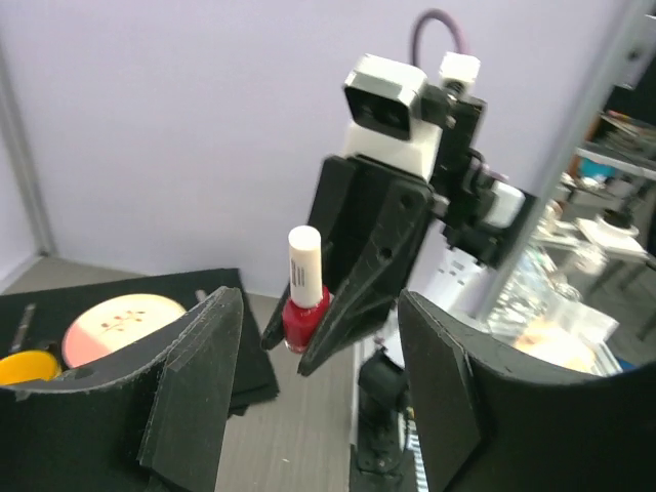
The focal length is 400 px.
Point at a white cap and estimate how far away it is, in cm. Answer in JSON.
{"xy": [305, 282], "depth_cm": 19.4}
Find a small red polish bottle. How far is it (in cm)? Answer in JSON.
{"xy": [309, 301], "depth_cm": 20.4}
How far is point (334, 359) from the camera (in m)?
0.77
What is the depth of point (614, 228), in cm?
124.6
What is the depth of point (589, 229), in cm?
129.1
